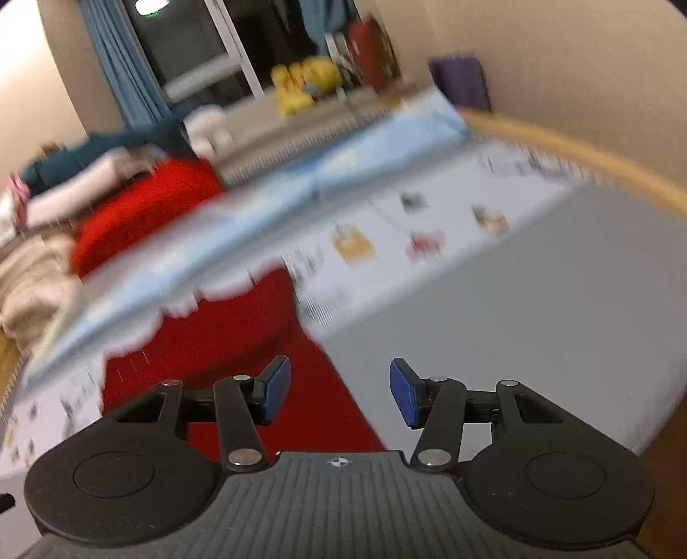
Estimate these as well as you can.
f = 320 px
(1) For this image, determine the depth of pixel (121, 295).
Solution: 81.2 cm
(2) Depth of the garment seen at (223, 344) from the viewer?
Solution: 48.9 cm
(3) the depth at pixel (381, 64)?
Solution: 118.2 cm
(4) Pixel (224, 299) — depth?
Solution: 59.1 cm
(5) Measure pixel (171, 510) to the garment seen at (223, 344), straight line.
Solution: 48.1 cm
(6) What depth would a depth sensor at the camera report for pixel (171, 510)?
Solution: 3.9 cm
